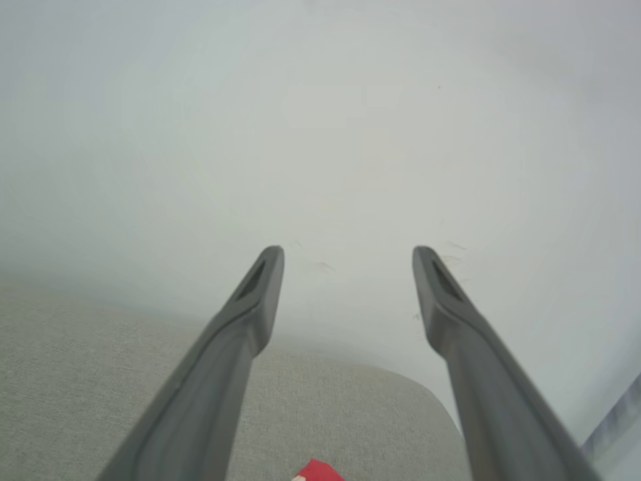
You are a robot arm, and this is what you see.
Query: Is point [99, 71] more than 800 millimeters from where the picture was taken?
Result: no
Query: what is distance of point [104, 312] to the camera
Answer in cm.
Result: 42.2 centimeters
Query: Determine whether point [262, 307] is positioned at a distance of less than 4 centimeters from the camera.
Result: no
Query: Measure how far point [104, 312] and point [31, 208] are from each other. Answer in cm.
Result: 26.3 centimeters
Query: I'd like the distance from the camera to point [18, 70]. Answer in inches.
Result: 18.3 inches
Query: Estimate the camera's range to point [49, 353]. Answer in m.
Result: 0.336 meters
